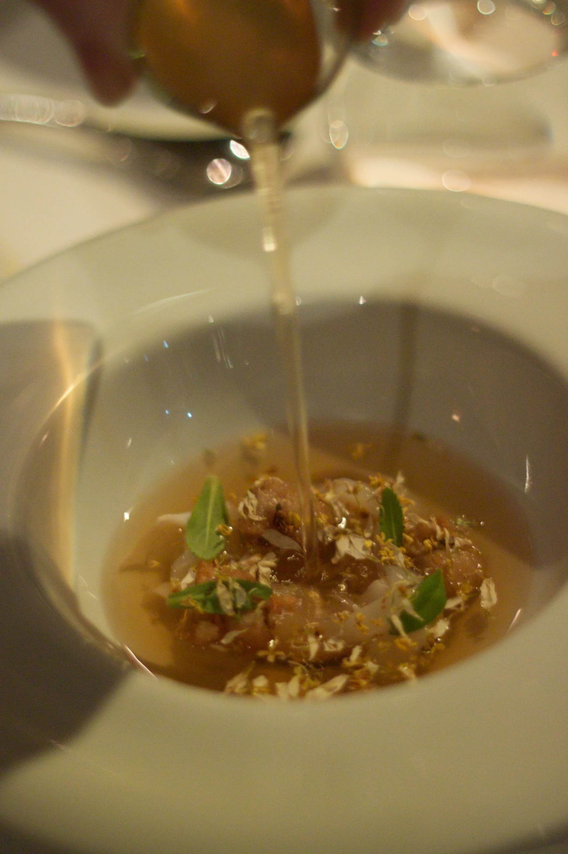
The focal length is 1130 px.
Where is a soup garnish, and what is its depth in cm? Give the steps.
Pixel: (326, 612)
Edge pixels: (155, 586), (493, 584)
Span in the image = sqrt((493 - 155)^2 + (586 - 584)^2) = 338 px
Actual span: about 7.7 cm
Depth = focal length * actual span / span in the image = 1130 * 7.7 / 338 = 25.7 cm
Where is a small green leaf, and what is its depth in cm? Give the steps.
Pixel: (212, 598)
Edge pixels: (167, 600), (271, 592)
Span in the image = sqrt((271 - 167)^2 + (600 - 592)^2) = 104 px
Actual span: about 2.3 cm
Depth = focal length * actual span / span in the image = 1130 * 2.3 / 104 = 25.0 cm
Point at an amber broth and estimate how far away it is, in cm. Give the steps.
Pixel: (328, 459)
Edge pixels: (102, 578), (518, 510)
Span in the image = sqrt((518 - 102)^2 + (578 - 510)^2) = 422 px
Actual span: about 10.3 cm
Depth = focal length * actual span / span in the image = 1130 * 10.3 / 422 = 27.6 cm
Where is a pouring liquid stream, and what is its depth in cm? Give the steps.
Pixel: (284, 311)
Edge pixels: (260, 113), (315, 574)
Span in the image = sqrt((315 - 260)^2 + (574 - 113)^2) = 464 px
Actual span: about 11.2 cm
Depth = focal length * actual span / span in the image = 1130 * 11.2 / 464 = 27.3 cm
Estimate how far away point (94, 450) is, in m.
0.271
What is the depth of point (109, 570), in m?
0.265
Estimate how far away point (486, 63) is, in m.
0.356
